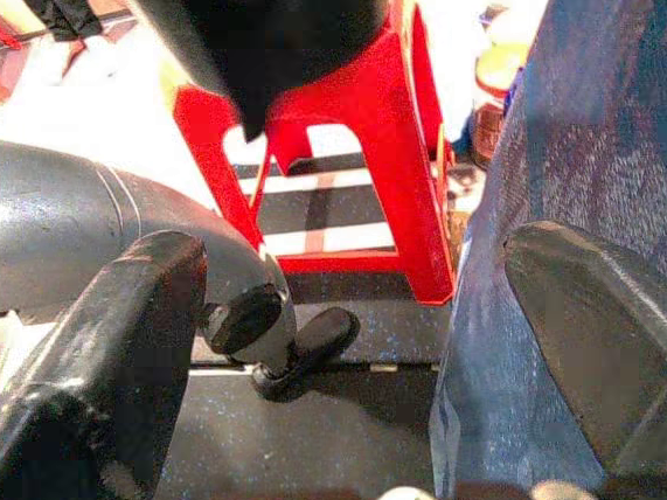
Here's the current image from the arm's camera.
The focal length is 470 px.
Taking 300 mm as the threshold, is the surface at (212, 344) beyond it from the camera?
yep
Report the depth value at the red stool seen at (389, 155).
about 490 mm
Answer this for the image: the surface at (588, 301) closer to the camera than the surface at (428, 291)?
yep
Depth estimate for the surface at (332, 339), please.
about 760 mm
